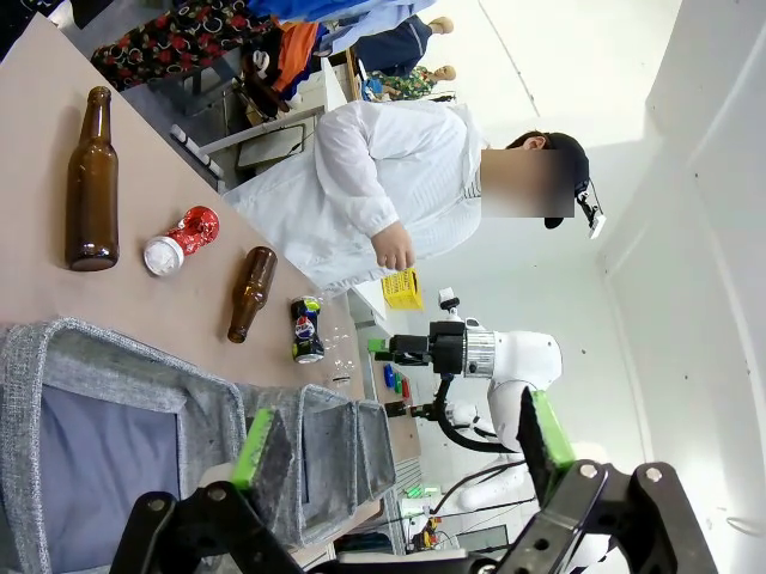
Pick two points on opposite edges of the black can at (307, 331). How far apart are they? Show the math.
True span: about 13.0 cm
Endpoints: (306, 297), (308, 362)
Span in pixels = sqrt((308 - 306)^2 + (362 - 297)^2) = 65 px
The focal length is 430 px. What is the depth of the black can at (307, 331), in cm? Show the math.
Distance from the camera = focal length * true span / span in pixels = 430 * 13.0 / 65 = 86.0 cm
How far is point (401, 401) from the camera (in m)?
2.621
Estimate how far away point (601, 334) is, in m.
3.656
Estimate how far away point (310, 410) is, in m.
0.695
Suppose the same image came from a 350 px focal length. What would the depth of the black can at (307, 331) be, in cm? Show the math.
Distance from the camera = focal length * true span / span in pixels = 350 * 13.0 / 65 = 70.0 cm
